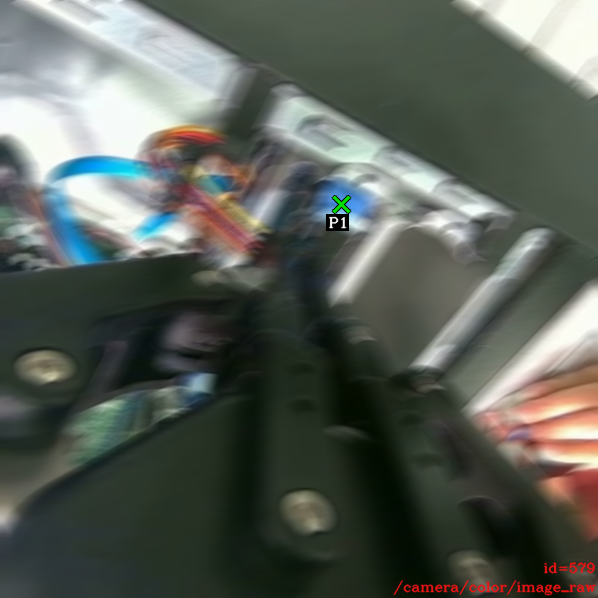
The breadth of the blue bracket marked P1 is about 0.7 inches.
